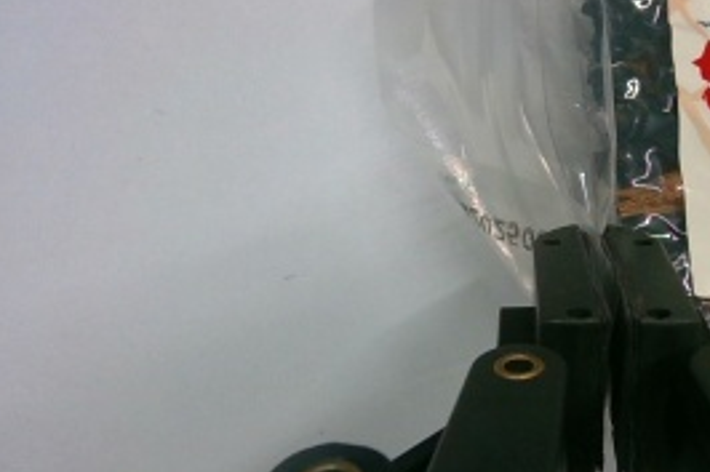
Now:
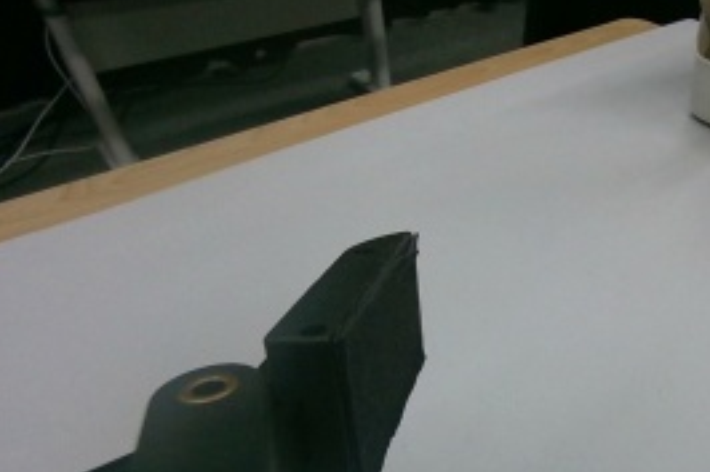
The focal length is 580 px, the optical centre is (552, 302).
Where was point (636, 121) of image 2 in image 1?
out of view
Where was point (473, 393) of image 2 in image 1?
[340, 355]
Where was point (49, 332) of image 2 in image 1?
out of view
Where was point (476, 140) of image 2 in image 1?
out of view
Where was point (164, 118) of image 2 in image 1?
out of view
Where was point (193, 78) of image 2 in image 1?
out of view
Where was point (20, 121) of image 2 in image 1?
out of view
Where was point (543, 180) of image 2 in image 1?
out of view
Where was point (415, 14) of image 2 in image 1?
out of view
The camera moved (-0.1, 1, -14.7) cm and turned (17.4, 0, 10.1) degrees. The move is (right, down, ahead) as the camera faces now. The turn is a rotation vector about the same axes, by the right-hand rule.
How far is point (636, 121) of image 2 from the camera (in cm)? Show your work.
In image 1: out of view, so can't triangulate
Estimated depth ~ 45.0 cm
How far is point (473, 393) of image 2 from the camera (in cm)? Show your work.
In image 1: (340, 355)
Lens distortion: small
Without the rotation = (340, 355) rotated by (-17.4, 0, -10.1) degrees = (351, 584)
Parallax in y = 584 - 393 = 191 px
Pixels from centre = 584 - 302 = 282 px
Depth = (focal length * move down - pixels from centre * move ahead) / parallax = (580 * 1 - 282 * (-14.7)) / 191 = (580 - (-4145.4)) / 191 = 4725.4 / 191 = 24.7 cm
